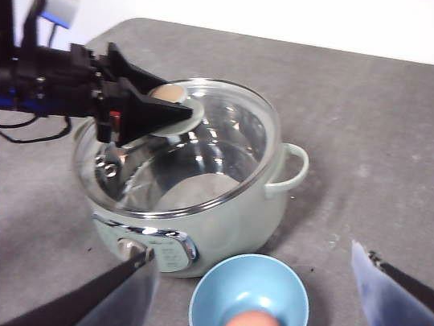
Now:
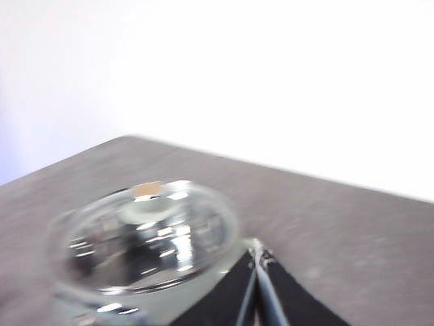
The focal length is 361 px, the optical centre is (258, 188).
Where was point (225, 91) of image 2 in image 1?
out of view
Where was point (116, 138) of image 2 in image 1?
[122, 22]
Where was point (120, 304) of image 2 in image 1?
[161, 227]
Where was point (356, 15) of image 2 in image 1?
out of view
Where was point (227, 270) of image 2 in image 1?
[274, 183]
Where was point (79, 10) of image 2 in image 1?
out of view
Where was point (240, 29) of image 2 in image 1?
out of view
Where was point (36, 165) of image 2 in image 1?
hidden
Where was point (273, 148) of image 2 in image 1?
[306, 21]
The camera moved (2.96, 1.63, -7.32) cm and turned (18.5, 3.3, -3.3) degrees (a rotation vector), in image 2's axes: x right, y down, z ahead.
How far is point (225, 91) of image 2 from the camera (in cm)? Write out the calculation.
Same point in image 1: out of view, so can't triangulate
Depth ≈ 92.6 cm
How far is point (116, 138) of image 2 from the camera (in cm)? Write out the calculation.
Same point in image 1: (122, 22)
Lens distortion: small
Without the rotation = (122, 22) rotated by (-18.5, -3.3, 3.3) degrees = (117, 139)
Shift in x = 117 - 116 = 1 px, too small to triangulate
Depth ≈ 112.7 cm
